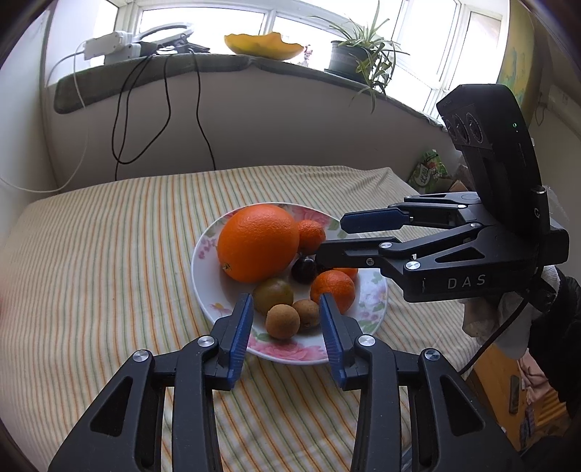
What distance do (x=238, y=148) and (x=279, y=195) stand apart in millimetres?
223

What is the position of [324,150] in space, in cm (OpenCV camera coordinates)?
(10.2, -24.4, 56.4)

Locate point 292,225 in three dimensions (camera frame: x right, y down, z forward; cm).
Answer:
(0.5, -1.3, 18.6)

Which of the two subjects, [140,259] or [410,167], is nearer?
[140,259]

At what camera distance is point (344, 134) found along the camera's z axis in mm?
546

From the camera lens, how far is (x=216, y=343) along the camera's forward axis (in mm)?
78

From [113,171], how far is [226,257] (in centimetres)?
38.8

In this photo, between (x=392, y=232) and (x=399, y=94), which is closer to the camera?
(x=392, y=232)

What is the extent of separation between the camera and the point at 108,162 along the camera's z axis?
326mm

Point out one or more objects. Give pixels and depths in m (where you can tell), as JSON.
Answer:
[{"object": "striped cloth", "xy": [90, 254]}, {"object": "power strip", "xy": [108, 45]}, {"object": "yellow bowl", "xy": [263, 45]}, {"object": "potted plant", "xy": [359, 47]}, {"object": "green packet", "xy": [429, 170], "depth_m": 0.720}, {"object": "green plum", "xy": [272, 296], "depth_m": 0.167}]

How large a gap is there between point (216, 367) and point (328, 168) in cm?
41.1

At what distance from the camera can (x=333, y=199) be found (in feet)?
1.14

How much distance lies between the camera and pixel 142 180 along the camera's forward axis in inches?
10.93

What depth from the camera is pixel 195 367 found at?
2.51 inches

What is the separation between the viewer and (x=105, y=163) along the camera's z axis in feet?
1.06

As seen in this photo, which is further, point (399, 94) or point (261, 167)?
point (399, 94)

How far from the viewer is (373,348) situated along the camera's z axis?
2.71 inches

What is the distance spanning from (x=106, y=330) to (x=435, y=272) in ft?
0.76
